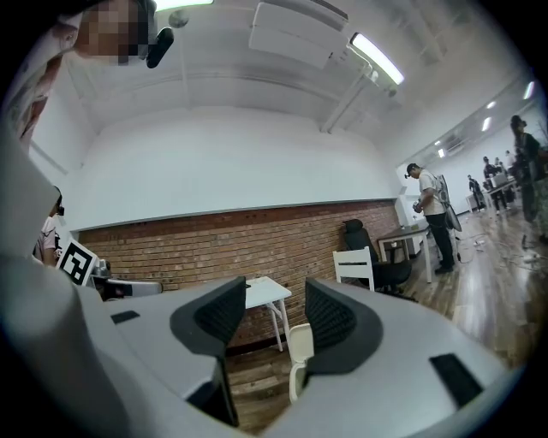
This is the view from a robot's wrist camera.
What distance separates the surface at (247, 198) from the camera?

1.23 meters

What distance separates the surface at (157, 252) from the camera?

0.95 meters

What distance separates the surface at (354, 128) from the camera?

2.28 meters

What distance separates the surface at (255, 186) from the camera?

1.29 meters

